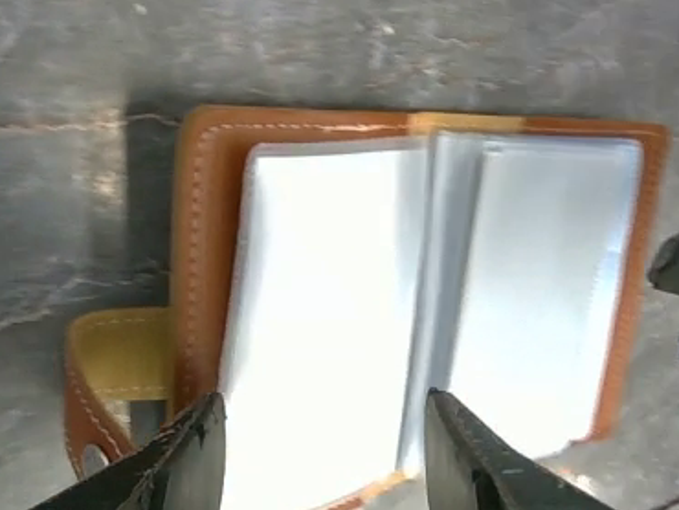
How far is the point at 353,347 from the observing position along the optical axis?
0.566 feet

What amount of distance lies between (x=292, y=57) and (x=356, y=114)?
0.02 metres

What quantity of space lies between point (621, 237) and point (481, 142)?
0.06 m

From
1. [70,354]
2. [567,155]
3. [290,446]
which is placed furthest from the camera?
[567,155]

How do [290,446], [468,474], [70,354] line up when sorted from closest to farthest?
[468,474] < [70,354] < [290,446]

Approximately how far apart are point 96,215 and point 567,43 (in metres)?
0.14

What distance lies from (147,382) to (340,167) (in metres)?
0.06

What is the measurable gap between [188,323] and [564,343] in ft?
0.39

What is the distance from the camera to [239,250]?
0.488 ft

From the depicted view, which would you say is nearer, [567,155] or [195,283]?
[195,283]

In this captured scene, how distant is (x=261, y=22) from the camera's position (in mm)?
152

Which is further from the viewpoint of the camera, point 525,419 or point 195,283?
point 525,419

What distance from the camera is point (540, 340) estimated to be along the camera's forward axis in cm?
20.8

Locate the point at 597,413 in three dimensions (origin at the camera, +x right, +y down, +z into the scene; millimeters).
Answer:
(86, 53, 237)

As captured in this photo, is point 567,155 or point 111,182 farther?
point 567,155

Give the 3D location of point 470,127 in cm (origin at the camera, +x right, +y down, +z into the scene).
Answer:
(3.3, -3.1, 18.3)

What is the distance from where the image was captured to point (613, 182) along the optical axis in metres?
0.21

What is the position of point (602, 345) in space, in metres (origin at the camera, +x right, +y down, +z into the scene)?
(0.083, 0.029, 0.226)

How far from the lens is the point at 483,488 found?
0.09 metres

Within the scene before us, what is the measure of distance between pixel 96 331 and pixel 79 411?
1.6 centimetres

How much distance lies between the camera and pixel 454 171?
179mm

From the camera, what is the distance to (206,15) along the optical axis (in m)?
0.14

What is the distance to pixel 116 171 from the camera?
0.14 meters
